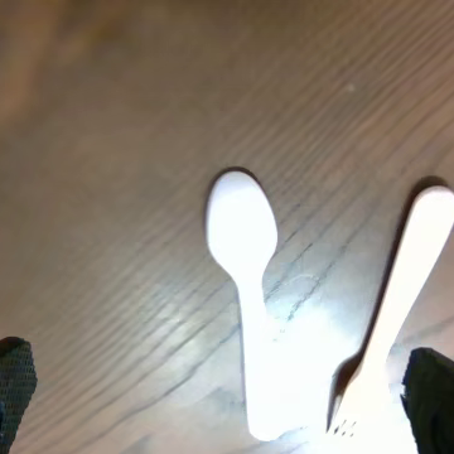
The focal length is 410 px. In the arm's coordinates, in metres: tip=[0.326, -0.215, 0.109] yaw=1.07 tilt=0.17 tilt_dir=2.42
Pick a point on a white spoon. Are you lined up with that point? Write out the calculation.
White spoon: at (240, 220)
Going straight down, the gripper lands at: (208, 235)
Error right in the image ~ 0.016 m
Error up in the image ~ 0.009 m
Image right, in the arm's axes = (cos(yaw), sin(yaw)) = (cos(1.07), sin(1.07)) = (0.480, 0.877)
Image up, in the arm's axes = (-sin(yaw), cos(yaw)) = (-0.877, 0.480)
Move = error right * image right + error up * image up = 0.016 * (0.480, 0.877) + 0.009 * (-0.877, 0.480) = (0.000, 0.018) m
Goal = tip + move = (0.326, -0.215) + (0.000, 0.018) = (0.326, -0.197) m
Length of the move = sqrt(0.000**2 + 0.018**2) = 0.018 m
Lined up (within 0.02 m)? 0.018 < 0.02, so yes
